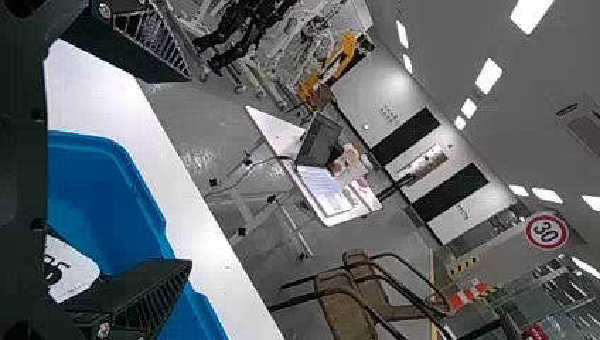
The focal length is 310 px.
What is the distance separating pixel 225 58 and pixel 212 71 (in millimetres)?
207

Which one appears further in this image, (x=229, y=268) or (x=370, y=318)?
(x=370, y=318)

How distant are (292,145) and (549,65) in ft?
11.169

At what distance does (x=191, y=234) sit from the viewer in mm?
468

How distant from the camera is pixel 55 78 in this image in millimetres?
449

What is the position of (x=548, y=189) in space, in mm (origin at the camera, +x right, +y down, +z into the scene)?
(4727, 399, 5911)

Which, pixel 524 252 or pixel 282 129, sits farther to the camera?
pixel 524 252

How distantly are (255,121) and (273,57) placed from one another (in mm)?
4430

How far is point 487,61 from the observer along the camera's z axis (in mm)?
4381

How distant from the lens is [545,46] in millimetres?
3094

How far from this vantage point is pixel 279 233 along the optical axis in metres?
2.305

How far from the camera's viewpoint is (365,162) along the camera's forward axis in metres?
1.612

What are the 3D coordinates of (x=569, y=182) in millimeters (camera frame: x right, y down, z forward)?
(4215, 214, 4849)

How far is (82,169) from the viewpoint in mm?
329

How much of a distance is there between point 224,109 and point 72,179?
9.203ft

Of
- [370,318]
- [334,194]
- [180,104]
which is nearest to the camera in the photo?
[334,194]

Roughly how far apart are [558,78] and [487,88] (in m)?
1.856

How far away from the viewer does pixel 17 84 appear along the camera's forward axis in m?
0.082

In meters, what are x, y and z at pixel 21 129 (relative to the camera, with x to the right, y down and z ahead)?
(-0.076, -0.010, 0.082)

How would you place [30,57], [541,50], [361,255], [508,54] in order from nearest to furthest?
[30,57] → [361,255] → [541,50] → [508,54]

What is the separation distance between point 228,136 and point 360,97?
6.340 meters

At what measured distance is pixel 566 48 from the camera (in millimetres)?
2869

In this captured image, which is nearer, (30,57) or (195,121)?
(30,57)
